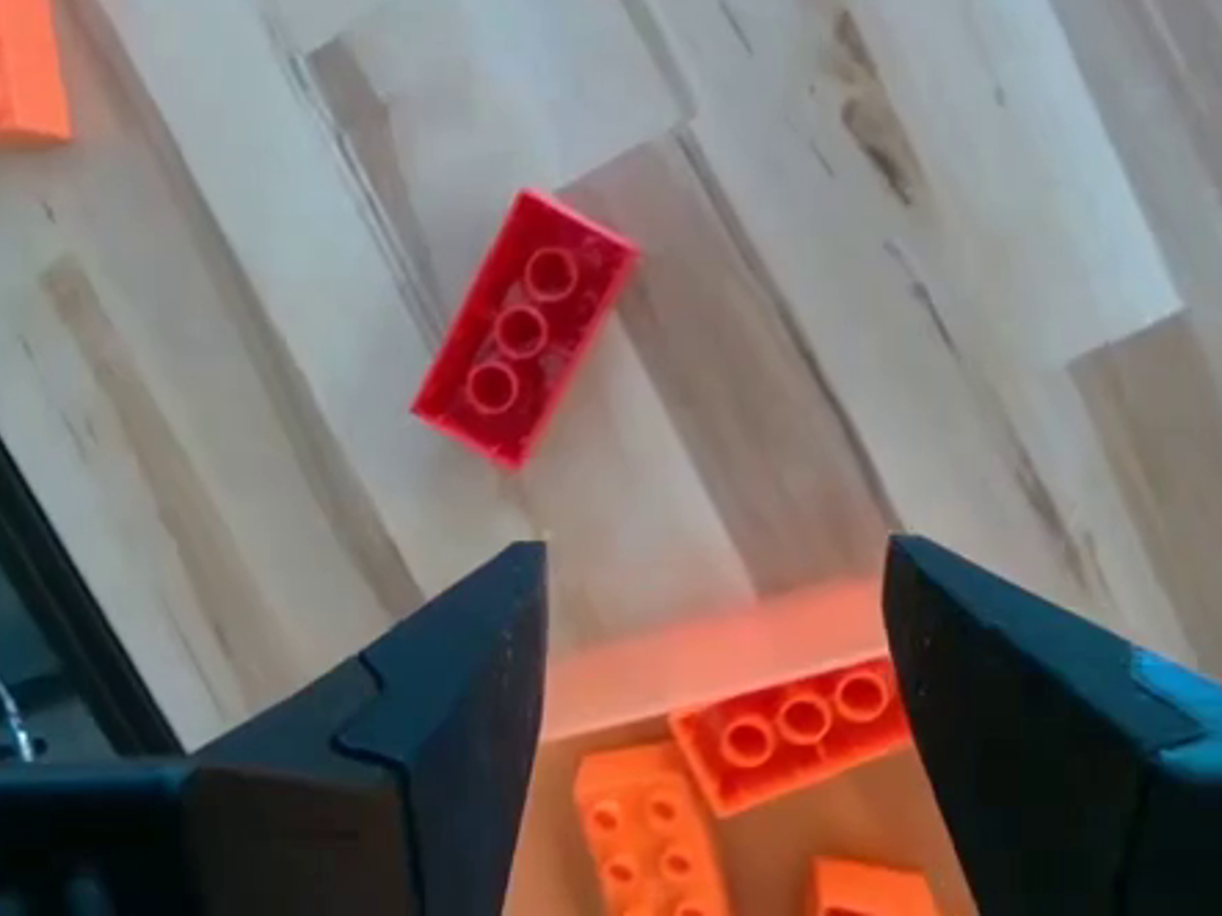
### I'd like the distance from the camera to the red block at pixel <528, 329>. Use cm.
22.7 cm

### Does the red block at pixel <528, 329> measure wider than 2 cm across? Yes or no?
Yes

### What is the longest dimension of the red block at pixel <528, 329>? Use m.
0.064 m

